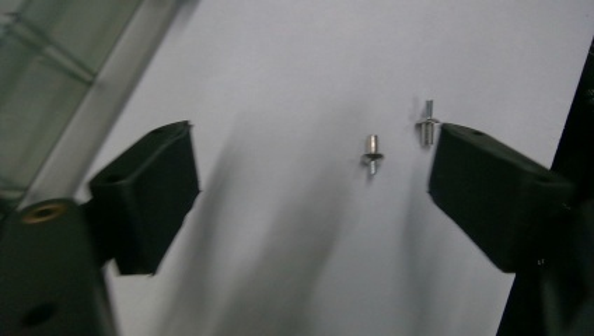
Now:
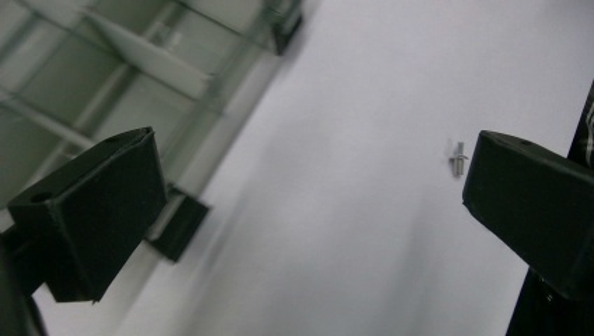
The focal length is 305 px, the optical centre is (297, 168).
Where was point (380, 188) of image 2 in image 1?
[324, 170]
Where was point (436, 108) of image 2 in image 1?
[396, 57]
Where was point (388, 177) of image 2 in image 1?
[335, 154]
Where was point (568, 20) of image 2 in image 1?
out of view
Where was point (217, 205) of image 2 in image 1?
hidden
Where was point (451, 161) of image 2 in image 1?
[418, 127]
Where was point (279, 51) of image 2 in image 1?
out of view
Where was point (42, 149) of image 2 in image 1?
out of view
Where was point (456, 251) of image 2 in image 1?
[427, 244]
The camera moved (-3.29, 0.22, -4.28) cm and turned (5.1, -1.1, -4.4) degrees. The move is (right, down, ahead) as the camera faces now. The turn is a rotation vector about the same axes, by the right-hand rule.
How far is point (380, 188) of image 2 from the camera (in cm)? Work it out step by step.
Match in image 1: (324, 170)
Lens distortion: small
Corrected for the turn = (324, 170) rotated by (-5.1, 1.1, 4.4) degrees = (329, 200)
Parallax in x = 329 - 380 = -51 px
Pixels from centre = 329 - 297 = 32 px
Depth = (focal length · move right - pixels from centre · move ahead) / parallax = (305 · (-3.29) - 32 · (-4.28)) / (-51) = (-1003.45 - (-136.96)) / (-51) = -866.49 / (-51) = 17.0 cm
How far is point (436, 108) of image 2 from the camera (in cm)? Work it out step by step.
Match in image 1: (396, 57)
Lens distortion: small
Corrected for the turn = (396, 57) rotated by (-5.1, 1.1, 4.4) degrees = (407, 94)
Parallax in x = 407 - 436 = -29 px
Pixels from centre = 407 - 297 = 110 px
Depth = (focal length · move right - pixels from centre · move ahead) / parallax = (305 · (-3.29) - 110 · (-4.28)) / (-29) = (-1003.45 - (-470.8)) / (-29) = -532.65 / (-29) = 18.4 cm
